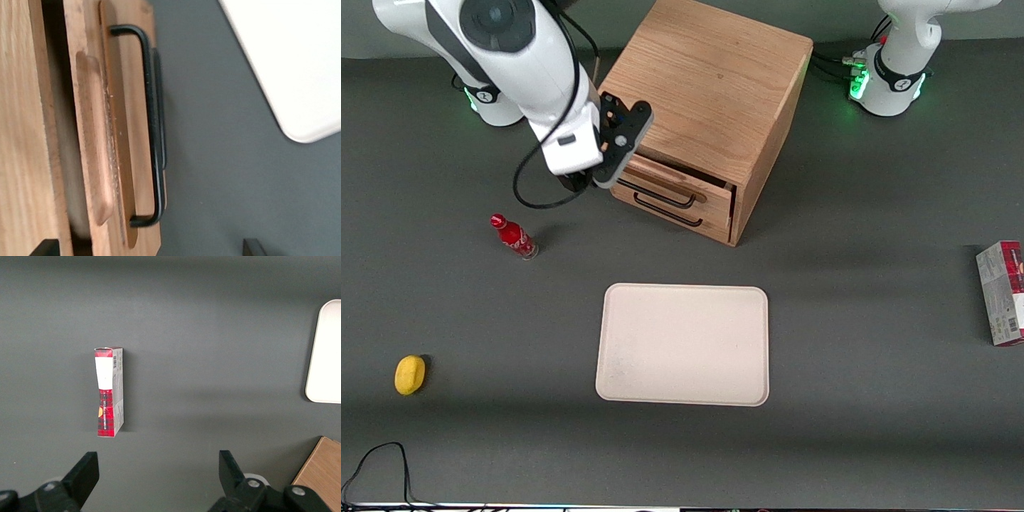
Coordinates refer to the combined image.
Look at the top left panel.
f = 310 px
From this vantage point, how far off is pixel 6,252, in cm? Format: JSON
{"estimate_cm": 25.8}
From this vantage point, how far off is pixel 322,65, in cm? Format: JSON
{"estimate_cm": 47.8}
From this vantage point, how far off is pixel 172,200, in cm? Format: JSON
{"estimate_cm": 55.0}
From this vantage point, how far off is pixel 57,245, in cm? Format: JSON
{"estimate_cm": 13.6}
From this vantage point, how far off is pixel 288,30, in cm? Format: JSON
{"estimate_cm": 48.0}
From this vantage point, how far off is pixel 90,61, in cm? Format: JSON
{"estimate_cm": 23.4}
